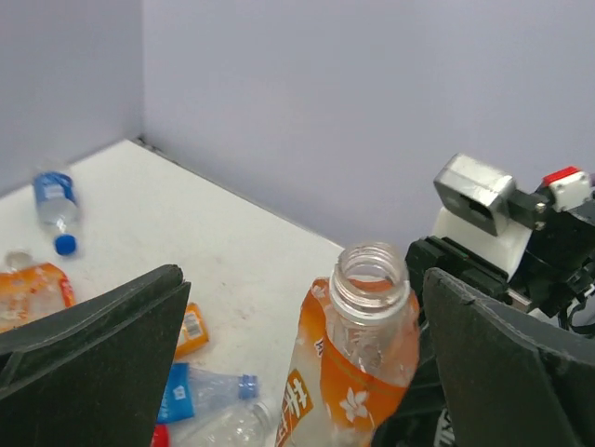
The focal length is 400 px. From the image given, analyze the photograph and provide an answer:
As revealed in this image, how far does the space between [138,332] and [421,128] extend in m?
0.667

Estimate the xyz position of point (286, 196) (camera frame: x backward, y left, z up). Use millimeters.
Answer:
(-901, 22, 59)

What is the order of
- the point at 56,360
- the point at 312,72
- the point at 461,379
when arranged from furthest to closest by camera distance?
1. the point at 312,72
2. the point at 461,379
3. the point at 56,360

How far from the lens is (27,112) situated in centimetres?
70.1

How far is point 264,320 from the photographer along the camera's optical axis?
25.73 inches

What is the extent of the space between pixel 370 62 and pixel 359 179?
22.1 cm

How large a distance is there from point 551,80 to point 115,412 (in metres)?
0.691

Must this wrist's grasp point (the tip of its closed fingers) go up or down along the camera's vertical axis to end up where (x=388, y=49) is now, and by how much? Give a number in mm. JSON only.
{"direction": "up", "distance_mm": 303}

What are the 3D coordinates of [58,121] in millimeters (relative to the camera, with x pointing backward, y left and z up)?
(-763, 443, 189)

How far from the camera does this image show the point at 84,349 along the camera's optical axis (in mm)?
87

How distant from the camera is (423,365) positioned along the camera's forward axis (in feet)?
0.784

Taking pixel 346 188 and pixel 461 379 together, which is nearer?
pixel 461 379

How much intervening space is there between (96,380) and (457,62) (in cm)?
67.0

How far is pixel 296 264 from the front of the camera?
2.502ft

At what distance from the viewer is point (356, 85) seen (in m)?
0.706

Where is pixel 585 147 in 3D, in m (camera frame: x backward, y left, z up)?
(-0.603, -0.450, 0.118)

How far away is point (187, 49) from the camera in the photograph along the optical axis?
2.688 ft

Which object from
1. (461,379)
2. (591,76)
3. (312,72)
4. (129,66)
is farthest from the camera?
(129,66)

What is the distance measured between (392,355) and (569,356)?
0.101 m

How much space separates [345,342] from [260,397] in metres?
0.449

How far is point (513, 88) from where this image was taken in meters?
0.606

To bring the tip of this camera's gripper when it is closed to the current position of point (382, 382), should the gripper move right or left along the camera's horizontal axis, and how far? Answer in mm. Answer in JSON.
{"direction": "right", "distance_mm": 33}

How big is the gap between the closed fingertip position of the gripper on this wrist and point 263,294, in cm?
55.6

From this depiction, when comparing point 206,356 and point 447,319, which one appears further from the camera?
point 206,356

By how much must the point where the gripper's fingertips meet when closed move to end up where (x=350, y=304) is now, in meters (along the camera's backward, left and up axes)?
(-0.010, -0.020, -0.014)

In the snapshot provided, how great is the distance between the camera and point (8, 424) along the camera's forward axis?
0.068 m

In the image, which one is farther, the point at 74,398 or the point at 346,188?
the point at 346,188
